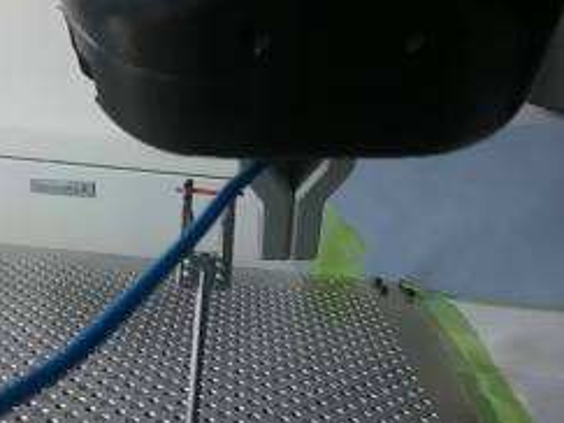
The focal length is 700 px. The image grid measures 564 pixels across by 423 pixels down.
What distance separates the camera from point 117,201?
1267 millimetres

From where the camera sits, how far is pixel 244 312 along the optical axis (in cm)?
67.9

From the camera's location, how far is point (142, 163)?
1.291 m

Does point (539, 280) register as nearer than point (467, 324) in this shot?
No

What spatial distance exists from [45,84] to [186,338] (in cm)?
102.8

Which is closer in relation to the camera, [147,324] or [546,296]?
[147,324]

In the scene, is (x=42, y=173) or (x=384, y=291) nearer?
(x=384, y=291)

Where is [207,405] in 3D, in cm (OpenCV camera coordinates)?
(-5.2, 13.6, 49.1)

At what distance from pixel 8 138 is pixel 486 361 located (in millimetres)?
1047

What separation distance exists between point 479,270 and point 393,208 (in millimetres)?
187

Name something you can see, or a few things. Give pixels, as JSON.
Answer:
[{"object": "blue cable", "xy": [117, 307]}]

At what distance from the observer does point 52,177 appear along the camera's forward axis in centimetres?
125.3

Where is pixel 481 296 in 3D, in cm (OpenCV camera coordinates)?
(27.0, 11.5, 97.8)

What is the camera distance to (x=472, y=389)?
574 millimetres

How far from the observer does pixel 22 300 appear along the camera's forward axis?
0.640m

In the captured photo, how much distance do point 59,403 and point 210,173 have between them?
0.849 metres

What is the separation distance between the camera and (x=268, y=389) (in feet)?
1.721

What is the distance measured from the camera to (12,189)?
1253 millimetres
